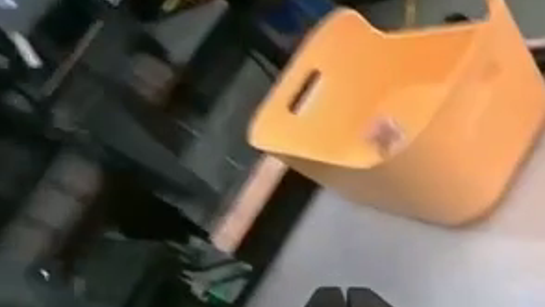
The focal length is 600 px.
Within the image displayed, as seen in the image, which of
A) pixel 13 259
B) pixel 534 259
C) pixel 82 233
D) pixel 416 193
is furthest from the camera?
pixel 416 193

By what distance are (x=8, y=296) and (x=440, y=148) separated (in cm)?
31.3

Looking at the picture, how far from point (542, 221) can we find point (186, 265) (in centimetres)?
45.1

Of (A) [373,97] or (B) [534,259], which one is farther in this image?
(A) [373,97]

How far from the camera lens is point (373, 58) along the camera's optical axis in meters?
0.679

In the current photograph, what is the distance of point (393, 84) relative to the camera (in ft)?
2.255

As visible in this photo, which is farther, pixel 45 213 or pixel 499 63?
pixel 499 63

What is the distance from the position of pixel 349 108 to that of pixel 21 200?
48.8 cm

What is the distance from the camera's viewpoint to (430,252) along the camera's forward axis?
514 millimetres

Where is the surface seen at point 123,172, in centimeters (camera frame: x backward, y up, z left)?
(-27.1, -0.9, 6.6)

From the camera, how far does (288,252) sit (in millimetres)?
690

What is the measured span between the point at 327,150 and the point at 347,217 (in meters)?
0.088

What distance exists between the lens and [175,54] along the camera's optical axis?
3.700 ft

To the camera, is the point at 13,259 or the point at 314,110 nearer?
the point at 13,259

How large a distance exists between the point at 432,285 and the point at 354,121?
26.1 cm

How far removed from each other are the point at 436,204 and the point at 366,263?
0.117 meters

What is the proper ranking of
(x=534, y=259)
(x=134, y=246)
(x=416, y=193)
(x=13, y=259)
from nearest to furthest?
(x=13, y=259) < (x=534, y=259) < (x=416, y=193) < (x=134, y=246)

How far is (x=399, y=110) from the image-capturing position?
0.672 metres

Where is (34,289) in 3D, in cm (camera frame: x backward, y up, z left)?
(-23.6, -5.4, 9.4)

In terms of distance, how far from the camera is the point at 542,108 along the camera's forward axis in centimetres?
49.4

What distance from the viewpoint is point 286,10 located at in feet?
9.737

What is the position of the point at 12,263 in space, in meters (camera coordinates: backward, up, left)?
(-0.246, -0.046, 0.107)

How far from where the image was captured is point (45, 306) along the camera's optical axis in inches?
9.01
